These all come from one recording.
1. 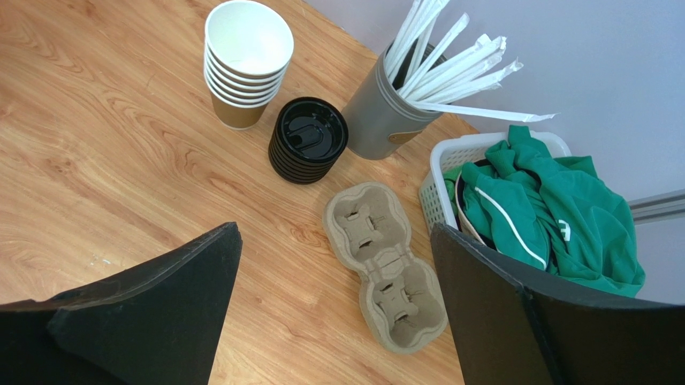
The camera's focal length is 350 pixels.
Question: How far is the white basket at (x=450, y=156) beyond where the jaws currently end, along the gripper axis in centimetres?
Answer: 26.5 centimeters

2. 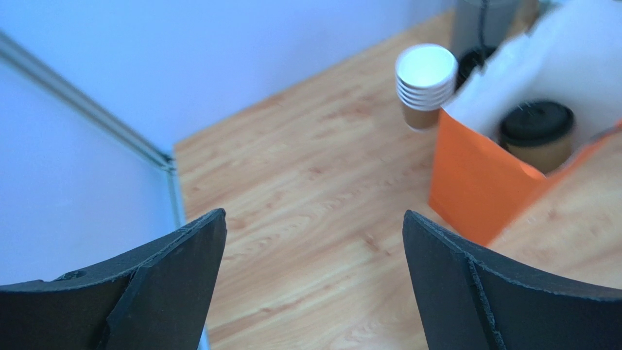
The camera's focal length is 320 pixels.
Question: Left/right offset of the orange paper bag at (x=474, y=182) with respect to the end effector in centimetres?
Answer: right: 17.9 centimeters

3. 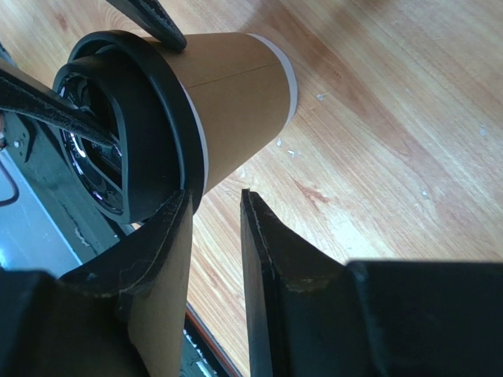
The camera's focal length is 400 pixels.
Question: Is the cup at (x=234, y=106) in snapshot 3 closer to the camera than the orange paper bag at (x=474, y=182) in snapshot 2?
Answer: yes

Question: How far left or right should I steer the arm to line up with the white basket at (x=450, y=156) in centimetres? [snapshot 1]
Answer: right: 15.8 centimeters

